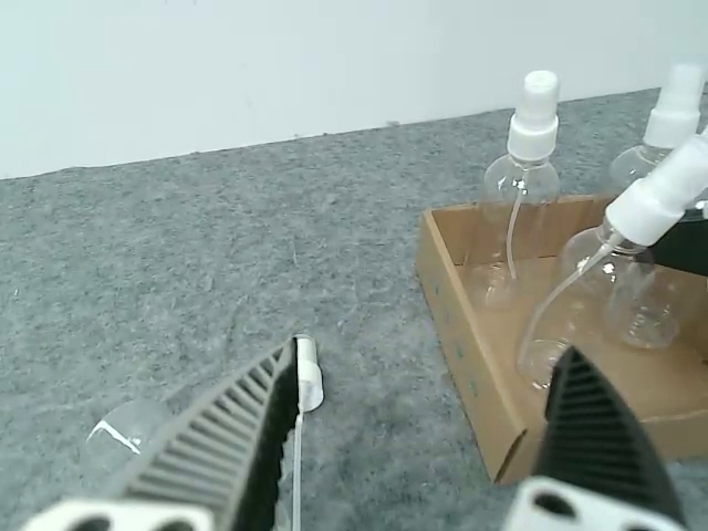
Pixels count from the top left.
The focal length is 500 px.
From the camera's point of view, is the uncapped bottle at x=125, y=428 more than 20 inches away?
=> no
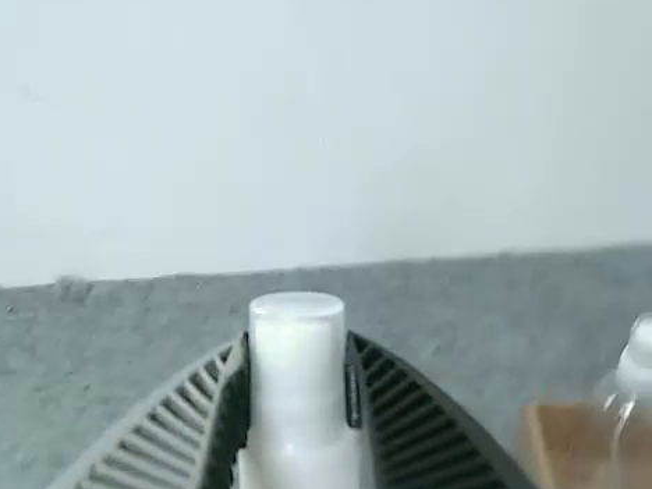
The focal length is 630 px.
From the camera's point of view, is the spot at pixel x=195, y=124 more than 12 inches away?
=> yes
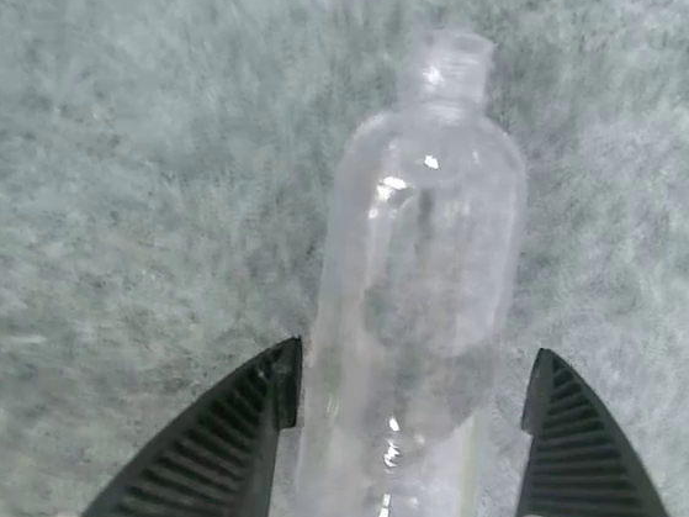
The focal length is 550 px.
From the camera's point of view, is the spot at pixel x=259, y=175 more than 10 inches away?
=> no
